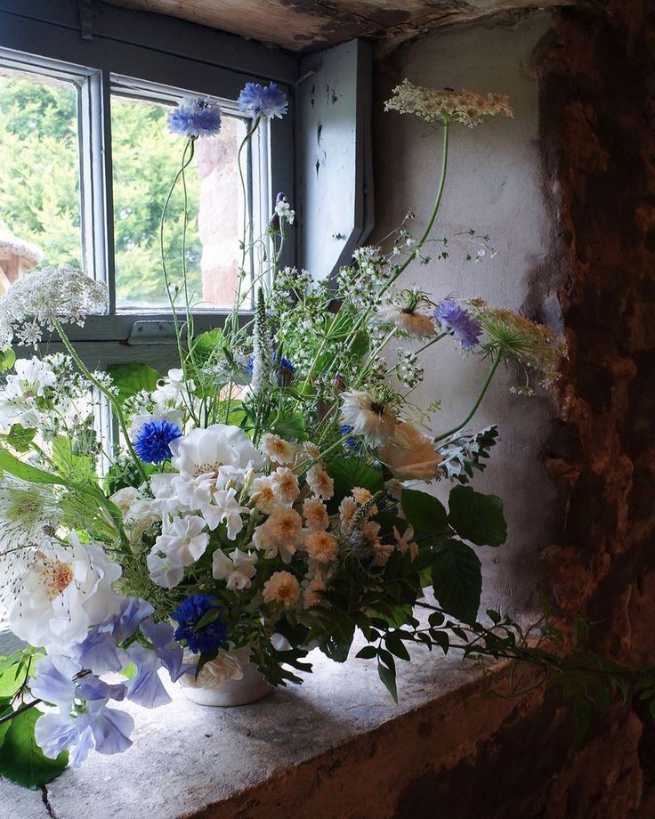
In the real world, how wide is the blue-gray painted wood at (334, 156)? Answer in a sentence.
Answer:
To grasp the blue-gray painted wood at (334, 156), the gripper must open about 10 centimeters.
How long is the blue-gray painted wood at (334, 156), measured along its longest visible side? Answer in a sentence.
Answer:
Measured end to end, the blue-gray painted wood at (334, 156) is approximately 30 centimeters.
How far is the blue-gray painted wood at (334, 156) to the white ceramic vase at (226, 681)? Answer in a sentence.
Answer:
The Euclidean distance from the blue-gray painted wood at (334, 156) to the white ceramic vase at (226, 681) measures 71 centimeters.
